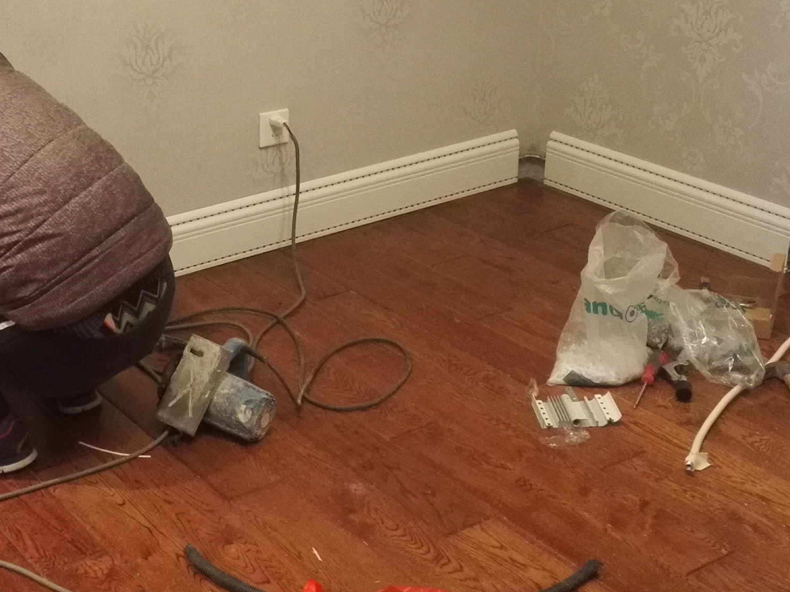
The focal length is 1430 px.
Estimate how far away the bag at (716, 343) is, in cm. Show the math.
Edges: (714, 293), (714, 381)
Real size: about 17.9 cm
Size in pixels = 381 - 293 = 88 px
Depth = focal length * real size / size in pixels = 1430 * 17.9 / 88 = 290.9 cm
